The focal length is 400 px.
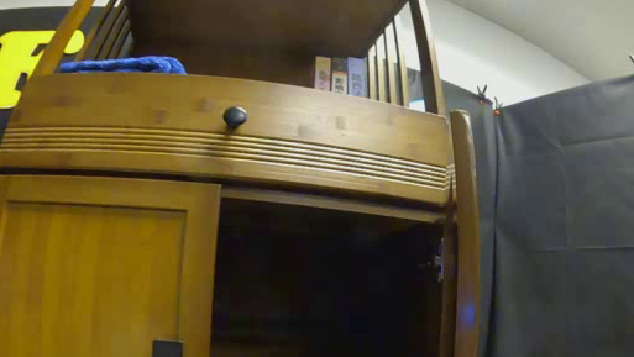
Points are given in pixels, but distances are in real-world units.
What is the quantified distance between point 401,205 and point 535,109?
1.204 meters

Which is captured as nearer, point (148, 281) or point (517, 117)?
point (148, 281)

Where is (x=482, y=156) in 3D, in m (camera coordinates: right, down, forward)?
(0.611, -0.120, 1.394)

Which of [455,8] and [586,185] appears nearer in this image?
[586,185]

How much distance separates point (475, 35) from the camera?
2.006 metres

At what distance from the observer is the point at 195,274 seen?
1.246 ft

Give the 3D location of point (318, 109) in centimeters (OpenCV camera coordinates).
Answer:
(0.2, -9.9, 49.1)

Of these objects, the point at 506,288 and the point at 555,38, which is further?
the point at 555,38

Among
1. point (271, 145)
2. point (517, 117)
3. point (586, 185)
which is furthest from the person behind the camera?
point (517, 117)

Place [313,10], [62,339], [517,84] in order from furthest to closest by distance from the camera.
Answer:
[517,84] → [313,10] → [62,339]

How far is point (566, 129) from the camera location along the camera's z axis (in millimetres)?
1217

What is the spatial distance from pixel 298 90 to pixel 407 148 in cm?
16.0

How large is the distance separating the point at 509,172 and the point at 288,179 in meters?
1.194

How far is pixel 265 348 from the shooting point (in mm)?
681

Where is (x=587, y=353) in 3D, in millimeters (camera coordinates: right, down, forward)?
(832, 531, 876)

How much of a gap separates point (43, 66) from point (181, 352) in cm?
48.3

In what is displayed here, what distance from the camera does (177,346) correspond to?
322mm

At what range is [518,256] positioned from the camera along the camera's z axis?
3.964 ft

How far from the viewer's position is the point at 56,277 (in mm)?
337

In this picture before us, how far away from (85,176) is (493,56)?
2169 millimetres

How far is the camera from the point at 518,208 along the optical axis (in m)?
1.279

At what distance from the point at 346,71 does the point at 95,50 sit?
20.74 inches

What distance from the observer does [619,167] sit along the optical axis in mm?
1010
